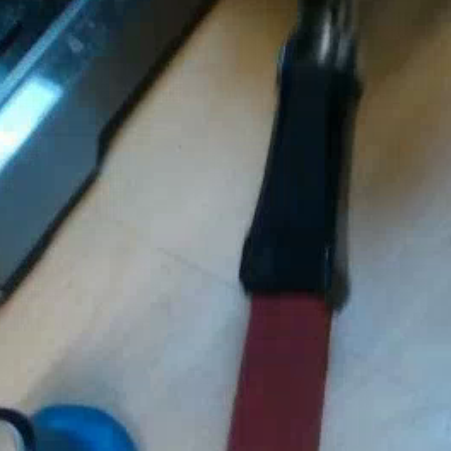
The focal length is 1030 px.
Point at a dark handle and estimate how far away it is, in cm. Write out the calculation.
Position in the image: (291, 245)
Opposite edges: (291, 293), (311, 58)
Size in pixels = sqrt((311 - 291)**2 + (293 - 58)**2) = 236 px
Physical size ~ 6.7 cm
Depth = focal length * physical size / size in pixels = 1030 * 6.7 / 236 = 29.2 cm
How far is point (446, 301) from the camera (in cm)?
35.6
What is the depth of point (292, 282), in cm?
27.3
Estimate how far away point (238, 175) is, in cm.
38.8
